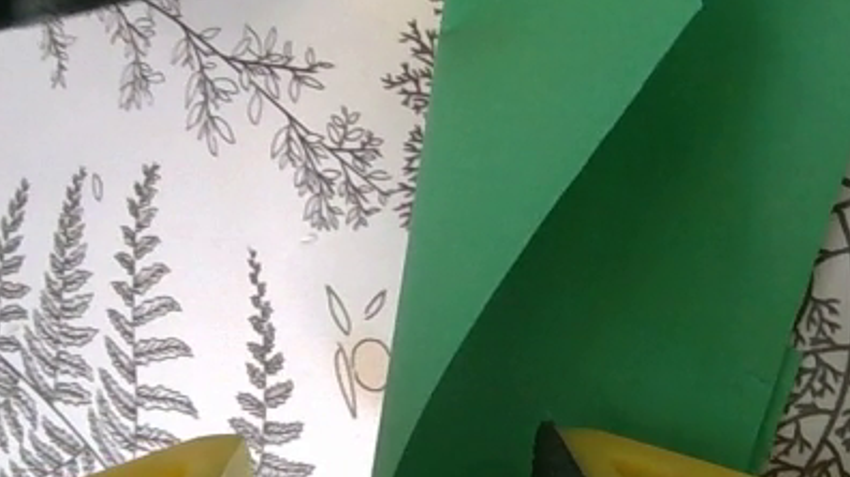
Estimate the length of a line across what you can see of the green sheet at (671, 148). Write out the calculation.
True span ≈ 5.2 cm
Edges: (435, 78), (830, 195)
Apparent span = sqrt((830 - 435)^2 + (195 - 78)^2) = 412 px
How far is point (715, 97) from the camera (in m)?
0.097
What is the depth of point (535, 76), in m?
0.109
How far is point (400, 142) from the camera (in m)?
0.123
